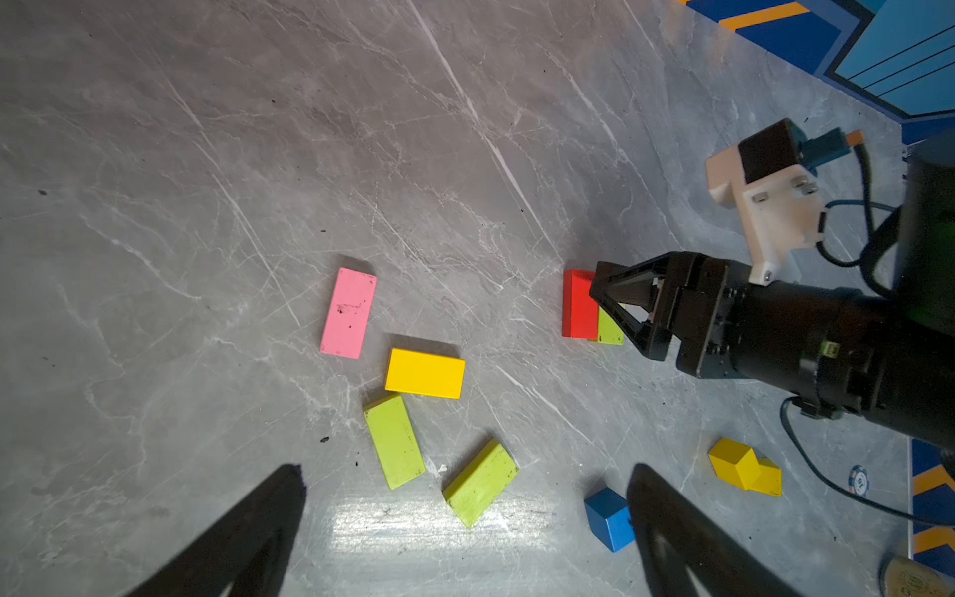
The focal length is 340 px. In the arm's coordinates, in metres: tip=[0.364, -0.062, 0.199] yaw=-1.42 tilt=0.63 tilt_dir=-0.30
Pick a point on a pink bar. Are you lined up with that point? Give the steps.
Pink bar: pixel (343, 337)
Going straight down, the gripper lands at: (393, 387)
Gap right in the picture ≈ -0.037 m
Gap up in the picture ≈ 0.037 m
Picture right, in the arm's axes = (cos(yaw), sin(yaw)) = (cos(-1.42), sin(-1.42)) = (0.150, -0.989)
Picture up, in the arm's axes = (-sin(yaw), cos(yaw)) = (0.989, 0.150)
Move = gap right · picture right + gap up · picture up = -0.037 · (0.150, -0.989) + 0.037 · (0.989, 0.150) = (0.031, 0.042) m
Target = tip + move = (0.364, -0.062) + (0.031, 0.042) = (0.395, -0.020) m
Distance to move = √(0.031² + 0.042²) = 0.052 m
Lined up (within 0.02 m)? 0.052 ≥ 0.02, so no
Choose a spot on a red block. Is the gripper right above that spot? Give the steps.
Red block: pixel (582, 309)
Going straight down, the gripper lands at: (393, 387)
Gap right in the picture ≈ 0.171 m
Gap up in the picture ≈ 0.057 m
Picture right, in the arm's axes = (cos(yaw), sin(yaw)) = (cos(-1.42), sin(-1.42)) = (0.150, -0.989)
Picture up, in the arm's axes = (-sin(yaw), cos(yaw)) = (0.989, 0.150)
Move = gap right · picture right + gap up · picture up = 0.171 · (0.150, -0.989) + 0.057 · (0.989, 0.150) = (0.082, -0.161) m
Target = tip + move = (0.364, -0.062) + (0.082, -0.161) = (0.446, -0.223) m
Distance to move = √(0.082² + (-0.161)²) = 0.181 m
Lined up (within 0.02 m)? 0.181 ≥ 0.02, so no
